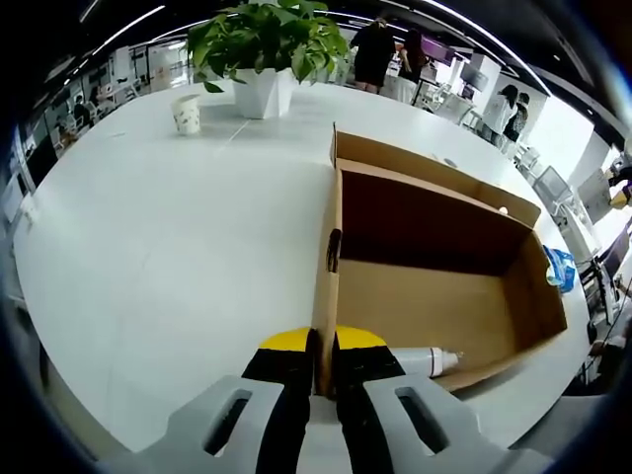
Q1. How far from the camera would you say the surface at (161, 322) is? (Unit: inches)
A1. 5.6 inches

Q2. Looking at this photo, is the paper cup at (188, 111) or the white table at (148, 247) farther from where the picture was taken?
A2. the paper cup

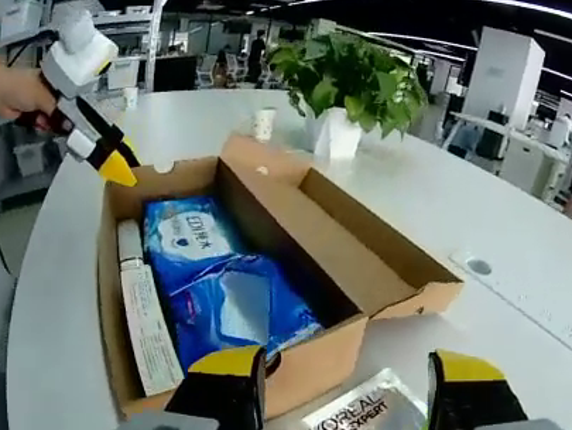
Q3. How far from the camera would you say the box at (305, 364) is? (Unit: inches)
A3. 6.4 inches

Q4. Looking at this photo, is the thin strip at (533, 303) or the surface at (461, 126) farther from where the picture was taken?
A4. the surface at (461, 126)

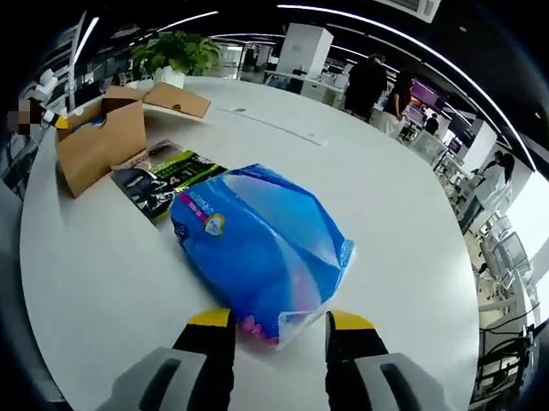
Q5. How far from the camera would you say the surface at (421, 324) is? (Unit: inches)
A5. 5.0 inches

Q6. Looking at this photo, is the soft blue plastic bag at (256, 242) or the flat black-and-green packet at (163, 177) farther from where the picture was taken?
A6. the flat black-and-green packet

